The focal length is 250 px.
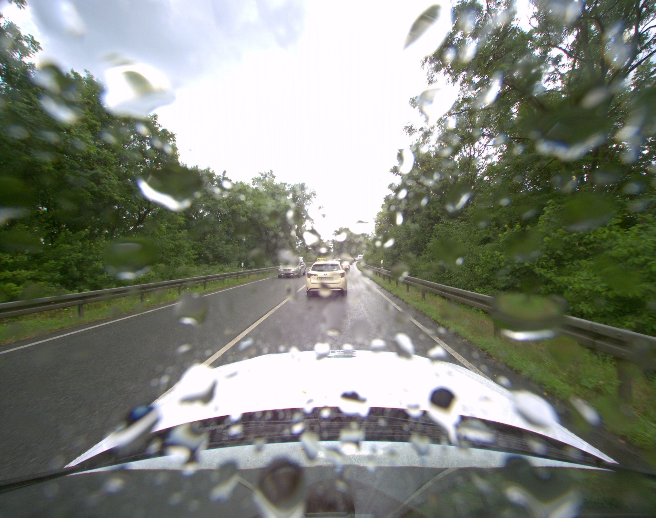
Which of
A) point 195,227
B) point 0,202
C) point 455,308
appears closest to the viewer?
point 455,308

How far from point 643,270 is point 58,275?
14.4m

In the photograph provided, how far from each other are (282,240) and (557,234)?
105ft

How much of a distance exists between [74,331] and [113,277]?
225 inches

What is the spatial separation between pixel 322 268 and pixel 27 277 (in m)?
9.91

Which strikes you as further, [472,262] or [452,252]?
[452,252]

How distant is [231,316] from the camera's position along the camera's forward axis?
6.55 meters

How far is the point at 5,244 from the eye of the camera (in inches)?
304

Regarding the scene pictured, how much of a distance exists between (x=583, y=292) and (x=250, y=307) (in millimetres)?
7715

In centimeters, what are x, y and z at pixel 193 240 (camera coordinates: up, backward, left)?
(154, -2242, 1267)

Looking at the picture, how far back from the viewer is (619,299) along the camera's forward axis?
13.0ft

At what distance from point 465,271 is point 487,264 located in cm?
69

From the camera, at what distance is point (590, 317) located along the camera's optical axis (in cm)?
422

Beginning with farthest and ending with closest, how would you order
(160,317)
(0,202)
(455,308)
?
1. (0,202)
2. (455,308)
3. (160,317)

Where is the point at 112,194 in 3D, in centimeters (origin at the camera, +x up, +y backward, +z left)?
(236, -924, 828)

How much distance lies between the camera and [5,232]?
7.71m

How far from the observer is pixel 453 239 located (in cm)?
1060

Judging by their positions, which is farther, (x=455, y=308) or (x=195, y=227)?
(x=195, y=227)

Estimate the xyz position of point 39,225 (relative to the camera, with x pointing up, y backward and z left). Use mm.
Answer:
(1061, -8334, 9961)

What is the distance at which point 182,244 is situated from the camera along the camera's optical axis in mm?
17624

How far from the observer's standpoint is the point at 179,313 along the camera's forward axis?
7.23 metres

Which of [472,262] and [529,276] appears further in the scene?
[472,262]

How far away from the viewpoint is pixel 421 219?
18.6 meters
